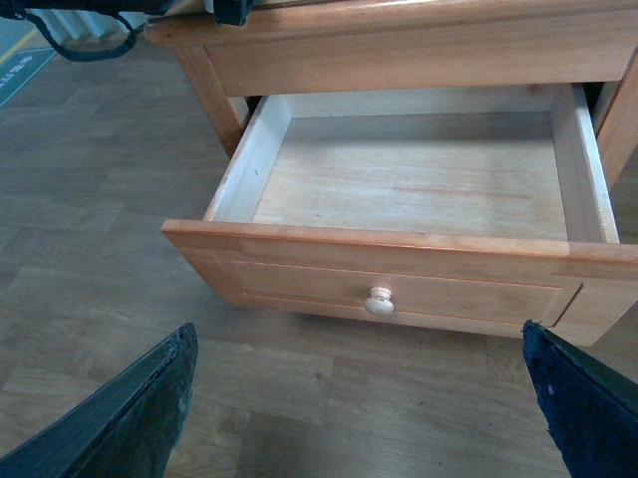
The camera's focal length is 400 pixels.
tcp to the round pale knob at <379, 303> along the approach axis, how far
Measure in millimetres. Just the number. 183
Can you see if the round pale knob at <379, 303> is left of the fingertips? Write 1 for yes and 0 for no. 0
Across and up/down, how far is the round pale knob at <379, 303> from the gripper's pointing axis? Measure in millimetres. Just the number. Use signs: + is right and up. (40, -136)
